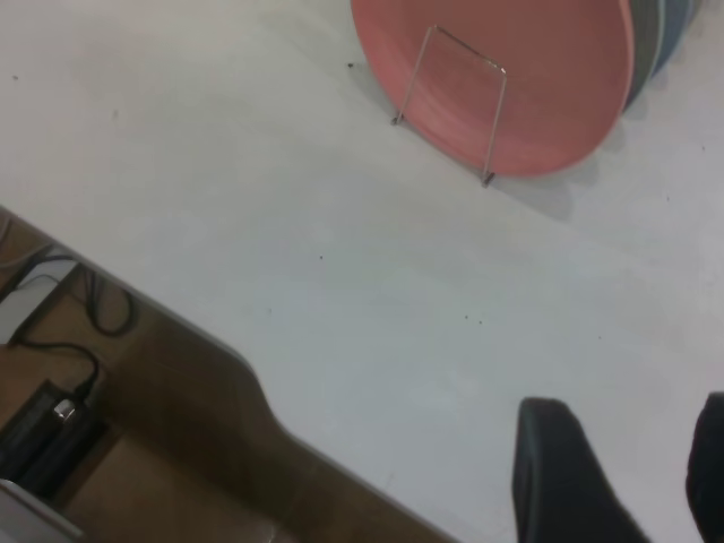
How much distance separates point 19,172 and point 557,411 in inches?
18.22

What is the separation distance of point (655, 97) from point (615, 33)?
0.620 feet

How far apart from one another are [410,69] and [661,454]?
12.07 inches

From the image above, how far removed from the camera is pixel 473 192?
1.618 feet

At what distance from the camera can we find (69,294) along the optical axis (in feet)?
4.391

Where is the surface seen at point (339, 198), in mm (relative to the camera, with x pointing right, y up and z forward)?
(-11, 56, 485)

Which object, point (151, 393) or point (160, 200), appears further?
point (151, 393)

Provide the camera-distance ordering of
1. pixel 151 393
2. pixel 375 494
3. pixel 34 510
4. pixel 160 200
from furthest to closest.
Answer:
pixel 151 393
pixel 34 510
pixel 160 200
pixel 375 494

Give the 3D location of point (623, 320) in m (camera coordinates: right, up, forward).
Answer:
(0.176, -0.029, 0.455)

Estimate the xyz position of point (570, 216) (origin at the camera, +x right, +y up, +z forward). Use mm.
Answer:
(152, 43, 489)

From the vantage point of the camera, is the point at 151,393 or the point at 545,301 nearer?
the point at 545,301

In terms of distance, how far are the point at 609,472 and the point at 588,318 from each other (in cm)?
9.9

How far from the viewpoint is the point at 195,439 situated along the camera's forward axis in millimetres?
1225

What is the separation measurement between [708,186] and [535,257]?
0.486 ft

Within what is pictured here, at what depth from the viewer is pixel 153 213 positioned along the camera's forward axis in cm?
47.3

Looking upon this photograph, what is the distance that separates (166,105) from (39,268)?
0.969 meters

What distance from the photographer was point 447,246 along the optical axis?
0.473 m

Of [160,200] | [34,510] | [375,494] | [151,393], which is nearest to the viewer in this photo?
[375,494]

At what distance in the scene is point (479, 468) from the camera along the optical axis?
407 millimetres

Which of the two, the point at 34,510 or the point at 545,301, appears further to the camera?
the point at 34,510

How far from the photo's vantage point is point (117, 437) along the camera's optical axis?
1.224 metres

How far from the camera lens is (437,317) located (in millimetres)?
449

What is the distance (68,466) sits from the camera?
1.183 m
